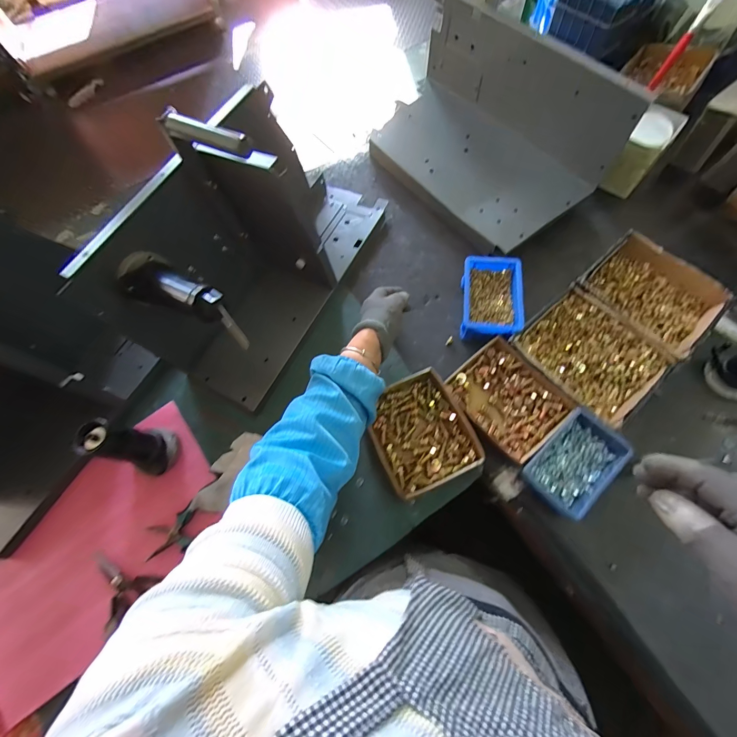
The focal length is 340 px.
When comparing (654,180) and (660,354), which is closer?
(660,354)

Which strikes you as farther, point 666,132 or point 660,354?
point 666,132

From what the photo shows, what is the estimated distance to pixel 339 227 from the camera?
0.739 m

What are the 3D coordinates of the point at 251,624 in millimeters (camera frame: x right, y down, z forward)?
(-67, 145, 195)

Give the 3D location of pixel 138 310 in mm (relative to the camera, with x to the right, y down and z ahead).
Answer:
(-348, -87, 520)

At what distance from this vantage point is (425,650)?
0.750 ft

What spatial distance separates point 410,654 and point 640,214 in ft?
3.107

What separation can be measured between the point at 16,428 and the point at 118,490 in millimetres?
163

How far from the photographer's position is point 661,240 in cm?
72.1

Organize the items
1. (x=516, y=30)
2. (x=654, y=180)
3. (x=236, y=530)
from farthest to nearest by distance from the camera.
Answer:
(x=654, y=180) > (x=516, y=30) > (x=236, y=530)

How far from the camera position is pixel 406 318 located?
660 millimetres

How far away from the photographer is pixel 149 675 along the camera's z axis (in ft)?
0.540

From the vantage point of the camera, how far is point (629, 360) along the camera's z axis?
57.7 cm

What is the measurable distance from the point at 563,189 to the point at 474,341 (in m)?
0.388

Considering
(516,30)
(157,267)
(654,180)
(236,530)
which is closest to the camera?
(236,530)

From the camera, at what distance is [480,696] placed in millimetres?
215

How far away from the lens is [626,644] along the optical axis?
1.626ft

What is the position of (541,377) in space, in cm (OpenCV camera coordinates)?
(28.7, 1.5, 57.1)

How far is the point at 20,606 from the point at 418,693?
67.8cm

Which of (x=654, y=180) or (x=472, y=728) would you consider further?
(x=654, y=180)

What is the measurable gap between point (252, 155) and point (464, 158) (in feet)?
1.733

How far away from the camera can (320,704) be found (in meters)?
0.178

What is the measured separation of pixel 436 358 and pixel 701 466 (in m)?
0.389
